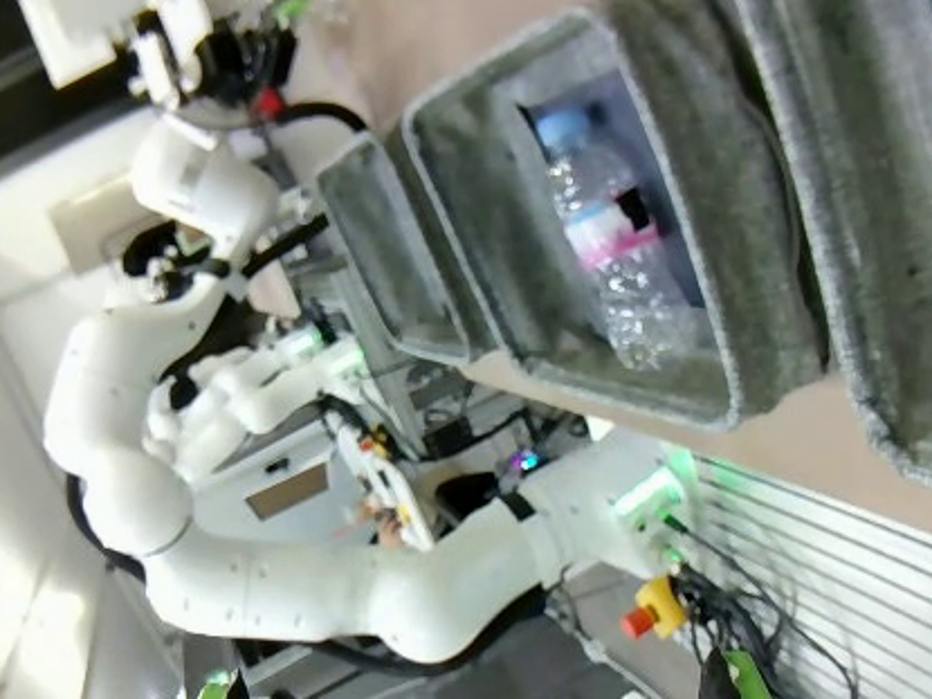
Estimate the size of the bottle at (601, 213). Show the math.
Actual span ~ 17.3 cm
Edges: (558, 113), (667, 365)
Span in the image = sqrt((667 - 558)**2 + (365 - 113)**2) = 275 px
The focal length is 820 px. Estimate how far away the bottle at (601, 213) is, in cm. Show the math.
Depth = focal length * actual span / span in the image = 820 * 17.3 / 275 = 51.6 cm
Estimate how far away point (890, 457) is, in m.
0.28
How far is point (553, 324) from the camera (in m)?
0.62
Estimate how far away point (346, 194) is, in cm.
89.3
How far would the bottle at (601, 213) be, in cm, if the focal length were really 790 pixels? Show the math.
Depth = focal length * actual span / span in the image = 790 * 17.3 / 275 = 49.7 cm
